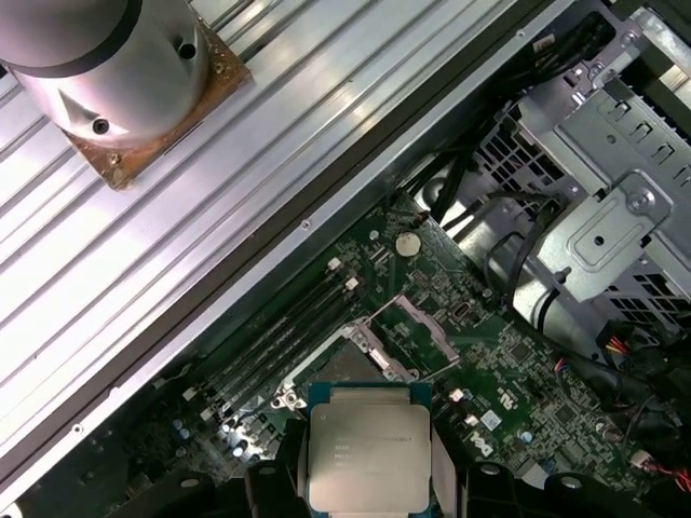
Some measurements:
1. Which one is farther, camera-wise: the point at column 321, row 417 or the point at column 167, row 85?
the point at column 167, row 85
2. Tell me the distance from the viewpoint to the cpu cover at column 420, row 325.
0.339 m
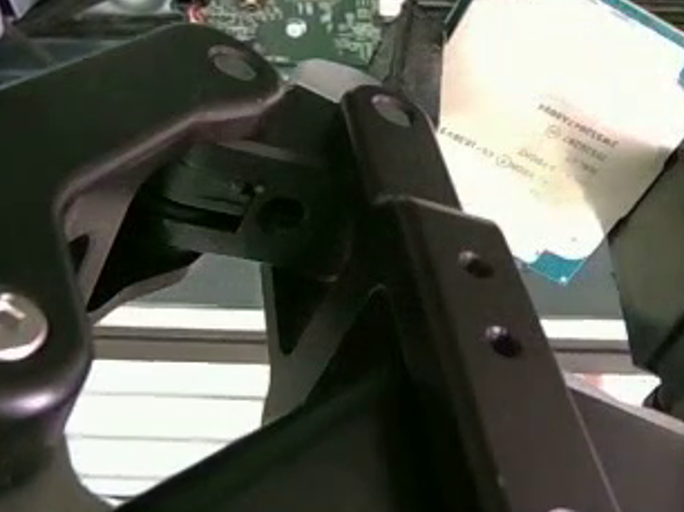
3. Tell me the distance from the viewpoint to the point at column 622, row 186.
0.142 m
